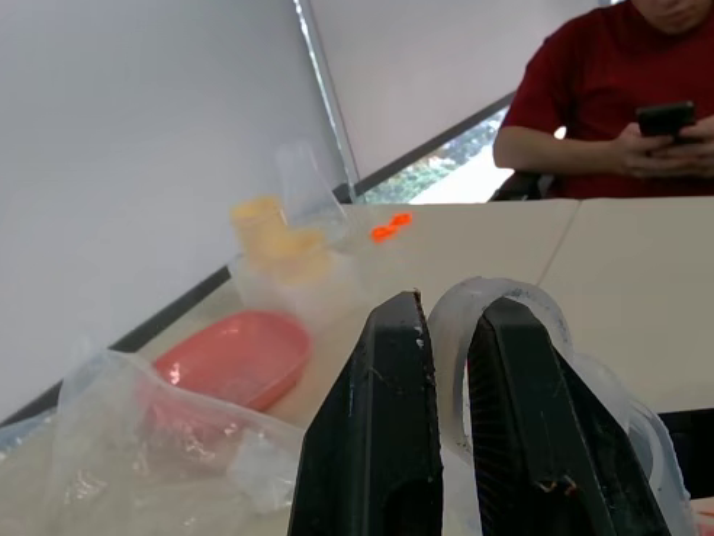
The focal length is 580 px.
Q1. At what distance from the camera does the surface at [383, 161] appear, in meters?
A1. 1.206

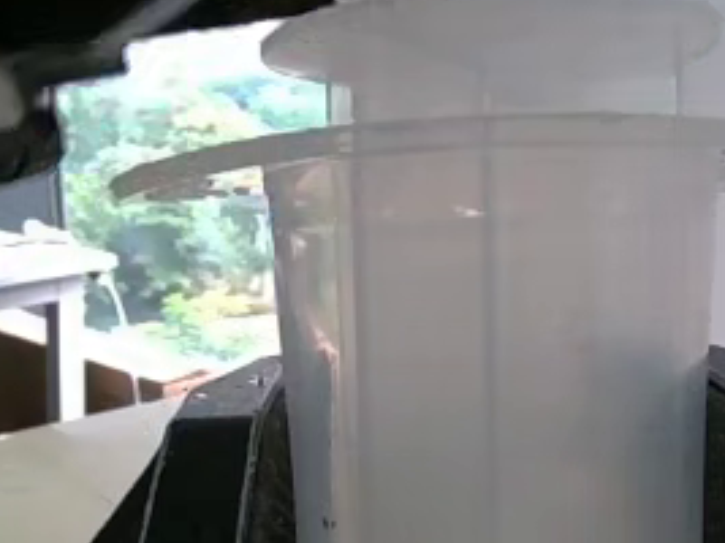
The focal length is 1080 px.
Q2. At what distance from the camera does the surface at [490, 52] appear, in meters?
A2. 0.081

